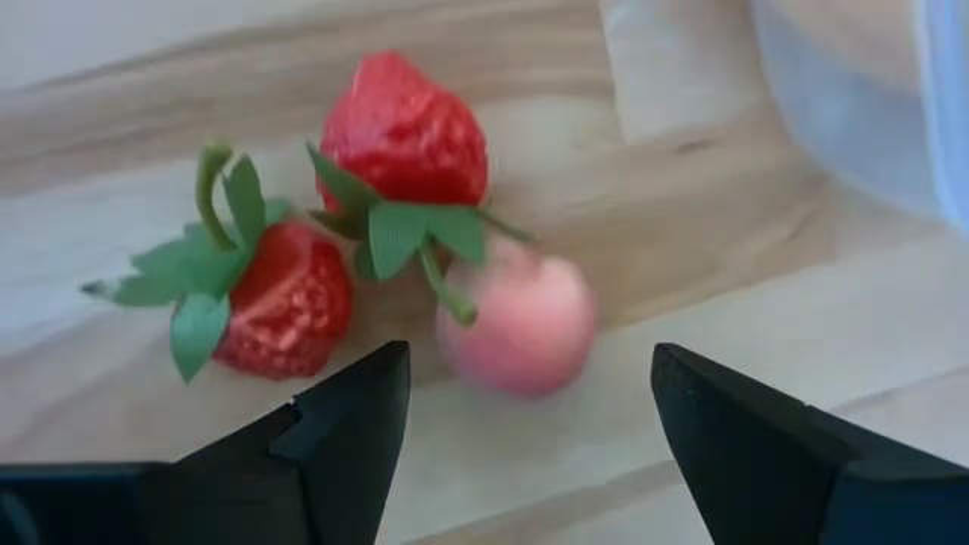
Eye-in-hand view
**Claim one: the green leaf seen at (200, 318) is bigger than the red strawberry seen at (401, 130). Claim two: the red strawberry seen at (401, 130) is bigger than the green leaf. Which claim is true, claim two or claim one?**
Claim two.

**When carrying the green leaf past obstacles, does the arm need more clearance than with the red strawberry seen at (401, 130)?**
No.

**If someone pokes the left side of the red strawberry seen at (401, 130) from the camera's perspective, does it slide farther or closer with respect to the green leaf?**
Farther.

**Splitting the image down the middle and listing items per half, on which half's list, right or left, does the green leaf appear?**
Left.

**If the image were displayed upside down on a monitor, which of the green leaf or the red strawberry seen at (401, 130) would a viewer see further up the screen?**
The green leaf.

